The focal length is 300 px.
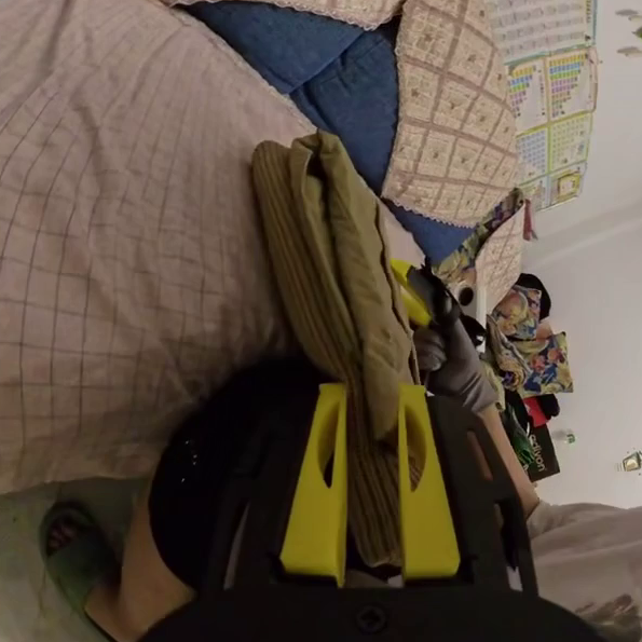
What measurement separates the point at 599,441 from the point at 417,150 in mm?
5871

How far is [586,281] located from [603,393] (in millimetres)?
2146

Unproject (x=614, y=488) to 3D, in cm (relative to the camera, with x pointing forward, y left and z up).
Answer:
(331.8, -553.8, -291.8)

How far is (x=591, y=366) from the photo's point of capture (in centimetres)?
402.1

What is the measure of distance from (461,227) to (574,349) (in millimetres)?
3950

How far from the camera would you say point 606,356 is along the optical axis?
3.867m

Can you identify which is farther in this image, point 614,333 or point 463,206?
point 614,333

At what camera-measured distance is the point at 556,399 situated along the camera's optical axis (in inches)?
165.35

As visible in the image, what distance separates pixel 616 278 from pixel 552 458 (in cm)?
367.4

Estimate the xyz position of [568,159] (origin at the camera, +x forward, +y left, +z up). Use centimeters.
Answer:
(296.2, -311.1, 241.7)

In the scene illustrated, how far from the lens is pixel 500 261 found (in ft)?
11.283

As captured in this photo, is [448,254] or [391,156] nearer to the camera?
[391,156]

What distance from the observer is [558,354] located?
413.8 centimetres

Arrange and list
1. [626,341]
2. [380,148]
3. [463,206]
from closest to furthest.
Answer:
[380,148], [463,206], [626,341]

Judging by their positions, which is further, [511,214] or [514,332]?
[514,332]

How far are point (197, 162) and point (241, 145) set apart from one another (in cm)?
21.7

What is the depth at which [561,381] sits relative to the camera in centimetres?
400.9

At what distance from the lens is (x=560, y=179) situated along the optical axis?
332.3 centimetres

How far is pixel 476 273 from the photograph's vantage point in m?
3.268

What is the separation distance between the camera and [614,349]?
379.5 centimetres

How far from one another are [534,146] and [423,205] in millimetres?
2353

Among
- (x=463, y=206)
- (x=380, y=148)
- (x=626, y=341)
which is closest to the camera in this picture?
(x=380, y=148)

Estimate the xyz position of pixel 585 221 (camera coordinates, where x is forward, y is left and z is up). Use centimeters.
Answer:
(414.7, -467.5, 214.9)
